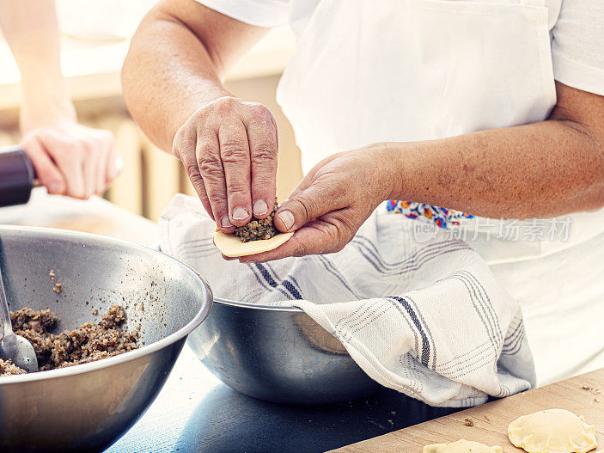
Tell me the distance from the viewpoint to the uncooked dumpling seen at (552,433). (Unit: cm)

105.5 cm

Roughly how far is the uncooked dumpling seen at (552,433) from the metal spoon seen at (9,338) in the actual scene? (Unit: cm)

54.9 cm

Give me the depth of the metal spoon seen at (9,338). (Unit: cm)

110.0 cm

